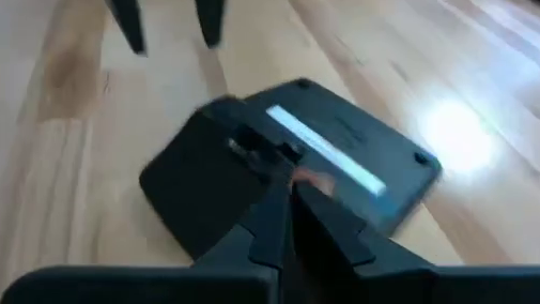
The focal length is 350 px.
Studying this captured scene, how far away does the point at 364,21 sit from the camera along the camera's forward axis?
35.8cm

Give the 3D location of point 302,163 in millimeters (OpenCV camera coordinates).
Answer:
(16, 6, 181)

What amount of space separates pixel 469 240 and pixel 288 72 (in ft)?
0.569

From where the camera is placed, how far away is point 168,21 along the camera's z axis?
322mm

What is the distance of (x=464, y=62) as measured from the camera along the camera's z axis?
32.1cm

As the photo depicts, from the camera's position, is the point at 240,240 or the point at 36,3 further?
the point at 36,3

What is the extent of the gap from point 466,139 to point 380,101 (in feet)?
0.217

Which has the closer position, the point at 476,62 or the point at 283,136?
the point at 283,136

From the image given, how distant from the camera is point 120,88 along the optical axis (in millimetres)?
250

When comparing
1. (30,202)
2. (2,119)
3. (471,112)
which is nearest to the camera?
(30,202)

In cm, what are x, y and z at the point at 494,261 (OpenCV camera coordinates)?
(11.7, 5.7, 18.5)

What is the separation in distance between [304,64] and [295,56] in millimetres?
14

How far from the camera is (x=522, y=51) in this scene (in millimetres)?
346

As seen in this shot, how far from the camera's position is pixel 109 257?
0.166 m

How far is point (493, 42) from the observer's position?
1.164 ft

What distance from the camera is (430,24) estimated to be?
1.216ft

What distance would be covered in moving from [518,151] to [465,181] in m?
0.059

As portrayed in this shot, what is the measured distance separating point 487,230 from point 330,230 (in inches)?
6.65

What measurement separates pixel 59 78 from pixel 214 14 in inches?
6.79

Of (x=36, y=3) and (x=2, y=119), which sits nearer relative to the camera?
(x=2, y=119)

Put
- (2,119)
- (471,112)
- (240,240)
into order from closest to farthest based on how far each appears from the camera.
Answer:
(240,240) < (2,119) < (471,112)

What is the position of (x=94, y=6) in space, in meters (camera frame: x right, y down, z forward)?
(-0.171, -0.141, 0.329)

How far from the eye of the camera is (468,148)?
0.243 metres
